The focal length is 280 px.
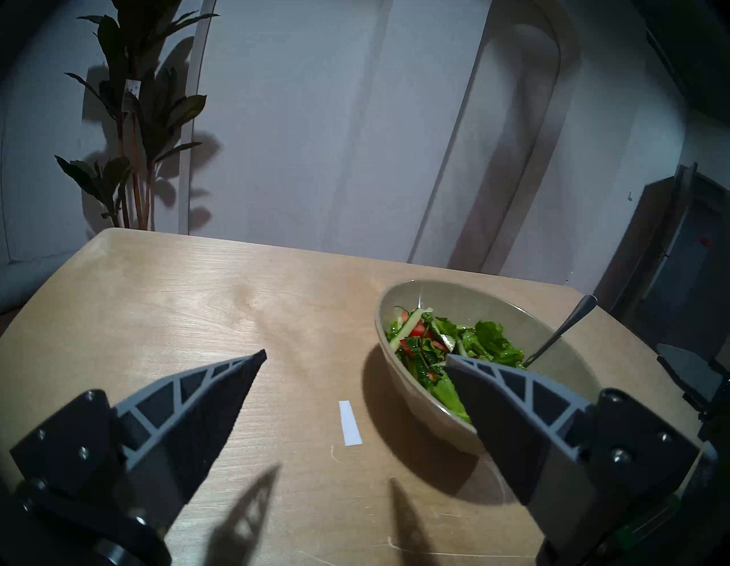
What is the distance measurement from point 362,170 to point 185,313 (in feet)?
4.191

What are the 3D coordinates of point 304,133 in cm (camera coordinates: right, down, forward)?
(-28.8, -77.7, 140.8)

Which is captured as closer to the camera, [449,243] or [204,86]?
[204,86]

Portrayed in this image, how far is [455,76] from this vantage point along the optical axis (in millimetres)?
1273

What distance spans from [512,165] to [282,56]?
62.77 inches

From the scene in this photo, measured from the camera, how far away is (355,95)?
1.371 meters

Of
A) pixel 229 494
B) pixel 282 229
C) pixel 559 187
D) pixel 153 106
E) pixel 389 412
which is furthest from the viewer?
pixel 559 187

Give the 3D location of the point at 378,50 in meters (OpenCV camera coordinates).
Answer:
(0.093, -1.067, 1.158)

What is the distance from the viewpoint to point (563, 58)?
1481 millimetres

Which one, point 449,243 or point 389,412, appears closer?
point 389,412

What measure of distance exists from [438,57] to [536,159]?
3.393 feet

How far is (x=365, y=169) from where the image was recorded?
4.619ft

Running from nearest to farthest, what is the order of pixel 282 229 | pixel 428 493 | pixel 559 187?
pixel 428 493
pixel 282 229
pixel 559 187

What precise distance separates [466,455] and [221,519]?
0.206 m

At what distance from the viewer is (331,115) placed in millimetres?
1395

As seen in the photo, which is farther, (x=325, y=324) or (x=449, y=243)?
(x=449, y=243)

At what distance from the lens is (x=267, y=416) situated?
22.5 centimetres

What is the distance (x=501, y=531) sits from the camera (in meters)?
0.174

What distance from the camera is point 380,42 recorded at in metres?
1.145

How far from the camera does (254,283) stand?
0.390m

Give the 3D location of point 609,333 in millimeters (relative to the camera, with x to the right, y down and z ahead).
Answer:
(597, 124, 571)

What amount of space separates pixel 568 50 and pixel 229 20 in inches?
81.48

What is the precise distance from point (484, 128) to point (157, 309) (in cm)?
196.6
